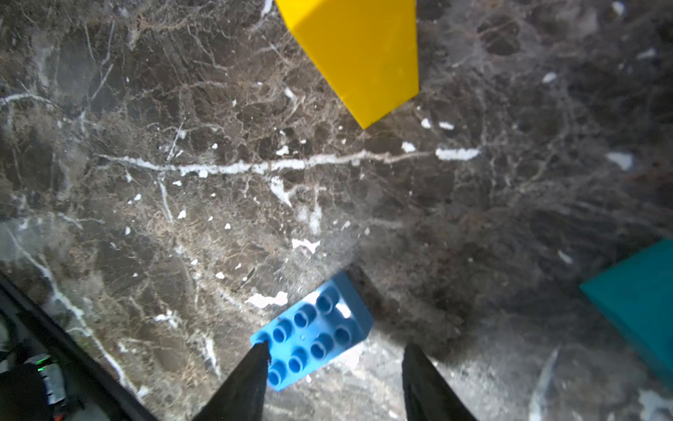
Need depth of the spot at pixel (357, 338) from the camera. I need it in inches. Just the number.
4.4
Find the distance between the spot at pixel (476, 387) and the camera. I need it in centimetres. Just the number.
11.3
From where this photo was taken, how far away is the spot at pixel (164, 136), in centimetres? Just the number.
18.5
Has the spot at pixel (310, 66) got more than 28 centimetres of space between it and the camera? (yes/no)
no
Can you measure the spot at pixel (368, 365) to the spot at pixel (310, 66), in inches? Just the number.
6.4
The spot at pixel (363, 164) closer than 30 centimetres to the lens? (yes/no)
yes
